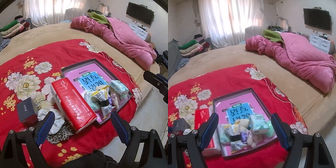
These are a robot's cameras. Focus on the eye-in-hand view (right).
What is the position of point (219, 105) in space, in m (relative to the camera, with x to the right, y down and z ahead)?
(-0.171, 0.114, 0.418)

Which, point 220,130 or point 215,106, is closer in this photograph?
point 220,130

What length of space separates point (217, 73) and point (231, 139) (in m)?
0.591

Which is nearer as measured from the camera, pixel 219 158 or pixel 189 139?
pixel 189 139

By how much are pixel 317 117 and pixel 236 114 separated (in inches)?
16.10

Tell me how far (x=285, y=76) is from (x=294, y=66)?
0.104 m

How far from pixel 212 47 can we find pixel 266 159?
2.886m

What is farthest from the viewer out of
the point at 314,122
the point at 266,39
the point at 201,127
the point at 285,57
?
the point at 266,39

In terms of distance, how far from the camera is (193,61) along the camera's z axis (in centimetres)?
118.9

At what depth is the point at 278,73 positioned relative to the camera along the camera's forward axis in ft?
2.179

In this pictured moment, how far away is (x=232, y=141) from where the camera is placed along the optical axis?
22.8cm

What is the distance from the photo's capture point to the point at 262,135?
0.265 m

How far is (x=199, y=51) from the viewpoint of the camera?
159.5 centimetres

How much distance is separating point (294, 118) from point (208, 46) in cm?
263.8

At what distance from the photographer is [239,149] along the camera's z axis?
0.222 metres

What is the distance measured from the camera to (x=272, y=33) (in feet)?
3.273

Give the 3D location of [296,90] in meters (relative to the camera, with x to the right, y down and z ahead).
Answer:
(0.279, 0.037, 0.486)

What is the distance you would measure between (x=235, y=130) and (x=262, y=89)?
0.299 meters

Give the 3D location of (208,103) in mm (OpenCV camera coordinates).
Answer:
(-247, 109, 441)

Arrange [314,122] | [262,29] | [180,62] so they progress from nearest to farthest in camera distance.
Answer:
[314,122] → [180,62] → [262,29]

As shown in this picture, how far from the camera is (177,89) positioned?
21.63 inches

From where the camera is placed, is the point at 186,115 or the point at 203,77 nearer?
the point at 186,115

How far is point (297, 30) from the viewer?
6.559ft
